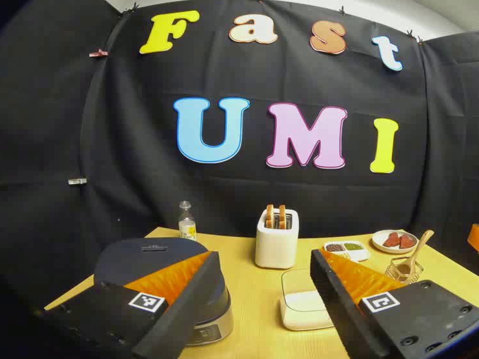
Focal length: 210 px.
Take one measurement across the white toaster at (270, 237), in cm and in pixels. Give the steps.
Actual size ≈ 12.1 cm
Edge pixels: (255, 236), (297, 239)
Size in the image = √((297 - 255)² + (239 - 236)²) = 42 px
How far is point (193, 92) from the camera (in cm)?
83.6
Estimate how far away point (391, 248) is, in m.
0.600
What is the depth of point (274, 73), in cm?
85.7
